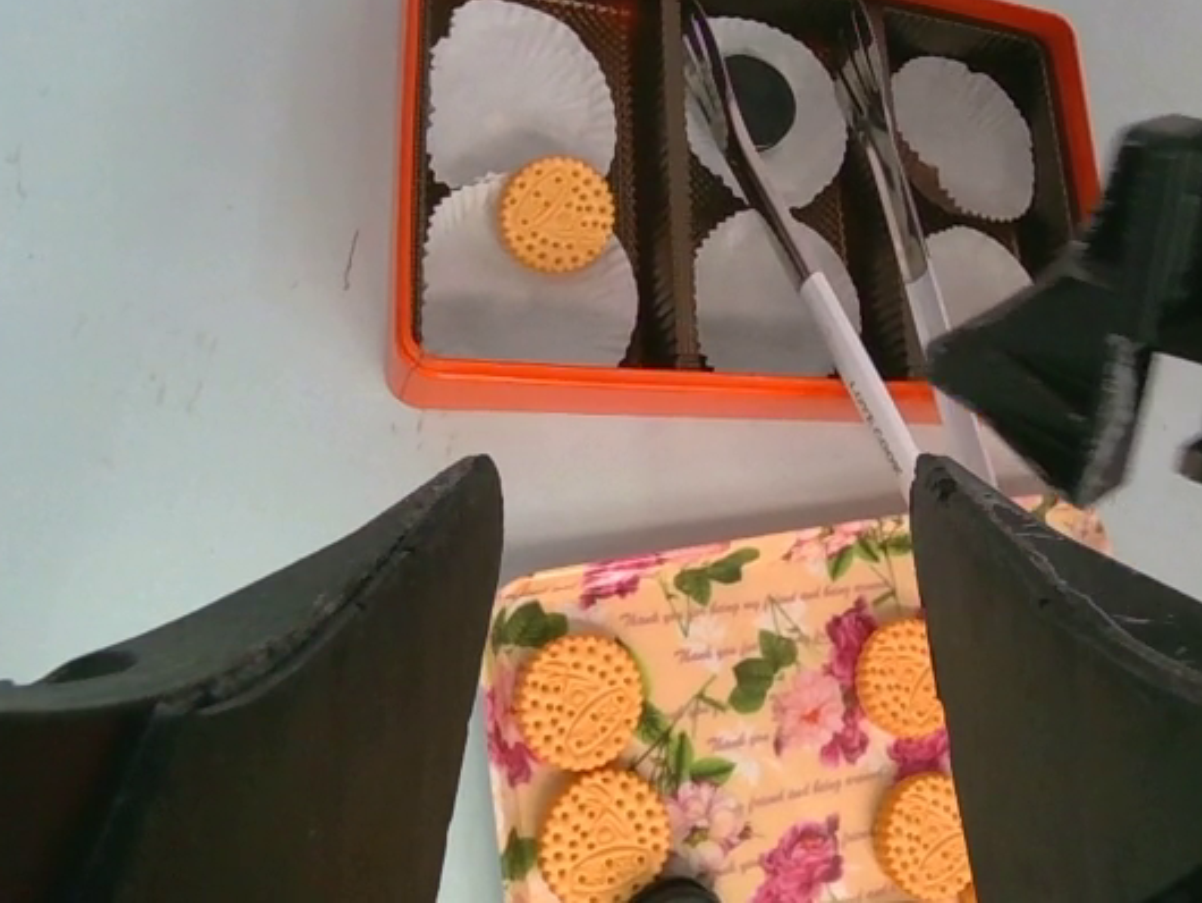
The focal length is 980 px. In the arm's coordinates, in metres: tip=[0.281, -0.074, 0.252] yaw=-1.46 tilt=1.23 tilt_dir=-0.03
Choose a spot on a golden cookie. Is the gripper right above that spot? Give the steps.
Golden cookie: at (606, 824)
Where the gripper would land: (469, 601)
Offset right in the image ≈ 0.052 m
Offset up in the image ≈ -0.077 m
Image right, in the arm's axes = (cos(yaw), sin(yaw)) = (cos(-1.46), sin(-1.46)) = (0.111, -0.994)
Image up, in the arm's axes = (-sin(yaw), cos(yaw)) = (0.994, 0.111)
Move = offset right × image right + offset up × image up = 0.052 × (0.111, -0.994) + (-0.077) × (0.994, 0.111) = (-0.071, -0.060) m
Goal = tip + move = (0.281, -0.074) + (-0.071, -0.060) = (0.210, -0.134) m
Distance to move = √((-0.071)² + (-0.060)²) = 0.093 m
Lined up (within 0.02 m)? 0.093 ≥ 0.02, so no
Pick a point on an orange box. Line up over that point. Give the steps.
Orange box: at (658, 386)
Where the gripper would land: (469, 601)
Offset right in the image ≈ 0.057 m
Offset up in the image ≈ 0.075 m
Image right, in the arm's axes = (cos(yaw), sin(yaw)) = (cos(-1.46), sin(-1.46)) = (0.111, -0.994)
Image up, in the arm's axes = (-sin(yaw), cos(yaw)) = (0.994, 0.111)
Move = offset right × image right + offset up × image up = 0.057 × (0.111, -0.994) + 0.075 × (0.994, 0.111) = (0.081, -0.048) m
Goal = tip + move = (0.281, -0.074) + (0.081, -0.048) = (0.362, -0.122) m
Distance to move = √(0.081² + (-0.048)²) = 0.094 m
Lined up before moving (within 0.02 m)? 0.094 ≥ 0.02, so no
